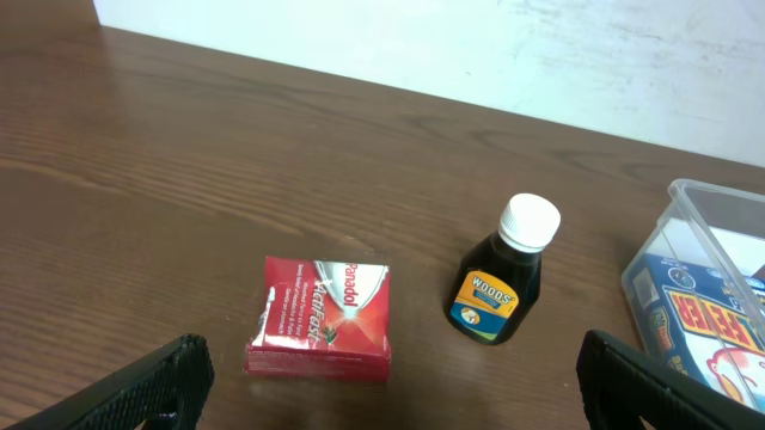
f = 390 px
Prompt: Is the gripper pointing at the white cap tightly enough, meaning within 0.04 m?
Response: no

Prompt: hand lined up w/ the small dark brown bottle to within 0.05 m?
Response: no

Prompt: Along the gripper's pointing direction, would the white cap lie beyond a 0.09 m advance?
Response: yes

